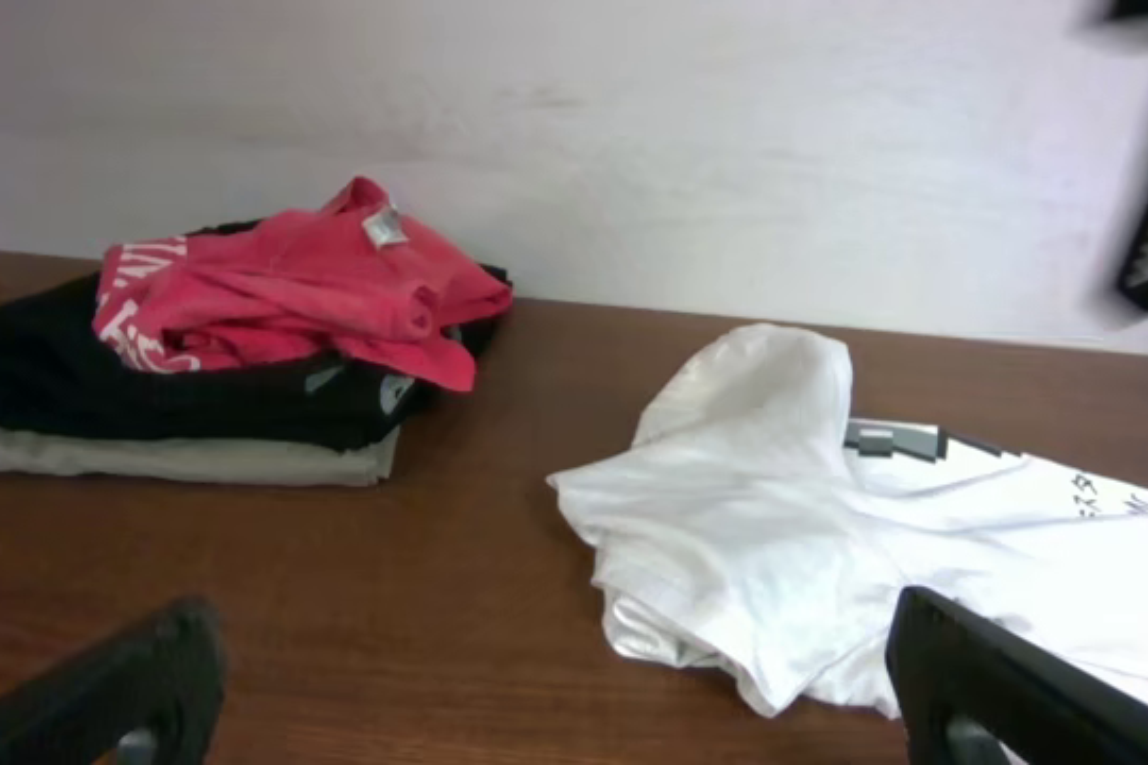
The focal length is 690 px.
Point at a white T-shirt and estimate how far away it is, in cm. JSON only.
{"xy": [774, 511], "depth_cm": 32.8}
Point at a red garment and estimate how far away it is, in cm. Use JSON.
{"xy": [273, 294], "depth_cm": 40.0}
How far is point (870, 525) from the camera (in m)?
0.34
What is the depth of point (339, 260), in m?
0.45
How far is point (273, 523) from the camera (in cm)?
35.8
